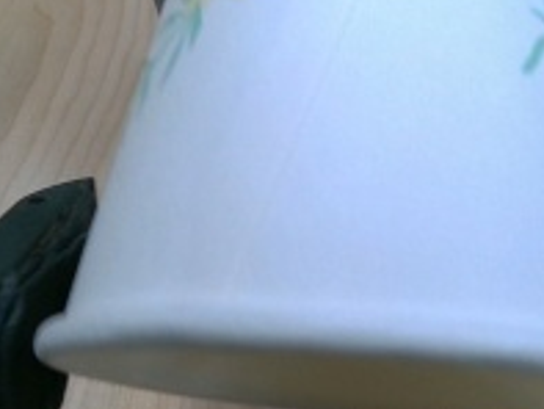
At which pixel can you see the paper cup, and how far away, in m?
(371, 153), 0.056 m

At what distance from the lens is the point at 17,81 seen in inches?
11.00

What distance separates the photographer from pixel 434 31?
0.201 feet

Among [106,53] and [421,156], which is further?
[106,53]

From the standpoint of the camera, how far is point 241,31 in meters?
0.065

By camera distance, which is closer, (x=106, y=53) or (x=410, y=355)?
(x=410, y=355)

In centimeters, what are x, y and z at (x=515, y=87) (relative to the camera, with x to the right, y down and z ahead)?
(2.5, -1.2, 6.1)

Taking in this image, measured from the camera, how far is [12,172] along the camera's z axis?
0.804 feet

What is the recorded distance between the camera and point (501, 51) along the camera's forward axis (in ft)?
0.204

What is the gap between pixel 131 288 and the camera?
0.060m

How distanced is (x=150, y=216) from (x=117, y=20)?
0.294m

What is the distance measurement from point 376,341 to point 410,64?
0.091ft

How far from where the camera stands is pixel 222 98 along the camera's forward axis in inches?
2.49

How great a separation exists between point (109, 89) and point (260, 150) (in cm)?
25.1

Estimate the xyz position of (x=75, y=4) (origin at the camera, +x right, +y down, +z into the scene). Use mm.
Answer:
(-108, -110, 329)

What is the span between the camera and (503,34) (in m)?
0.063
